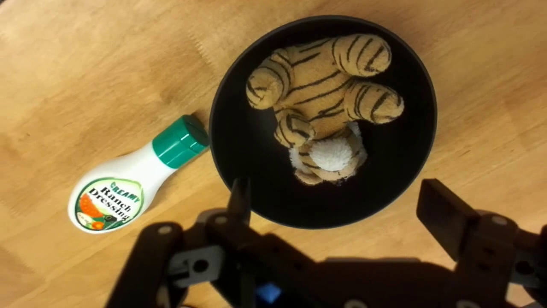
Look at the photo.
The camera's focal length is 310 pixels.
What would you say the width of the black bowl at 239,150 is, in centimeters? 16.5 centimeters
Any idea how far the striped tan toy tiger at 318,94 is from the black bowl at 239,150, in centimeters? 9.0 centimeters
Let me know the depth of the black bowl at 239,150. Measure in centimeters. 27.9 centimeters
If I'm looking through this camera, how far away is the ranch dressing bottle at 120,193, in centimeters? 28.1 centimeters
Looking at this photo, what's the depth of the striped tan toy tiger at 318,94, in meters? 0.230 meters
